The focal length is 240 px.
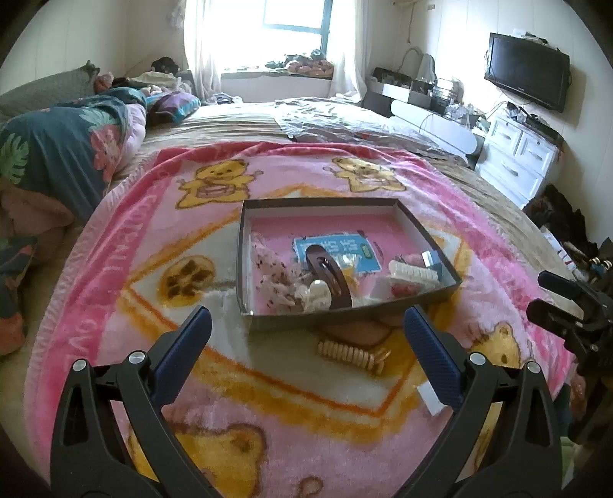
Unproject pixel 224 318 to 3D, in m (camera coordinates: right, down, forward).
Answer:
(-0.098, 0.089, 0.263)

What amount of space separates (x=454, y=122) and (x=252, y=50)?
2359 mm

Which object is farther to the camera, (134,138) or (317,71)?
(317,71)

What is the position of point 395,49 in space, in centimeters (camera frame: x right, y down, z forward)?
(112.5, -245.6, 206.4)

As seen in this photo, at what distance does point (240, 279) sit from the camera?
0.907 ft

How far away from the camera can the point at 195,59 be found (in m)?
1.689

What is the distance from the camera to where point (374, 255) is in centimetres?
36.4

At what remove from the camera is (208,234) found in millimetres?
373

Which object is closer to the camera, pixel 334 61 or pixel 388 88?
pixel 388 88

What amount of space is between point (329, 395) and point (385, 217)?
1.163 feet

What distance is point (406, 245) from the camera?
0.392 metres

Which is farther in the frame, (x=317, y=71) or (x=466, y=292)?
(x=317, y=71)

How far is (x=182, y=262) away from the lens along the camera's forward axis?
32.6 cm

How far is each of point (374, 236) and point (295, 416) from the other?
312 millimetres

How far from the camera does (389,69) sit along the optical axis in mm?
2272

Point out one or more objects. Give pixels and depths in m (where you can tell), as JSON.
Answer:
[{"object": "beige coiled hair tie", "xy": [351, 354]}, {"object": "blue printed card", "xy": [362, 247], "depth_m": 0.374}, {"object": "brown oval hair clip", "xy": [330, 280]}, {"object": "pink bear blanket", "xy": [127, 276], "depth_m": 0.292}, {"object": "shallow dark box", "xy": [429, 234]}]

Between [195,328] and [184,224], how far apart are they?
35.2 centimetres

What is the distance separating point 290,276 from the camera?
28.9 centimetres
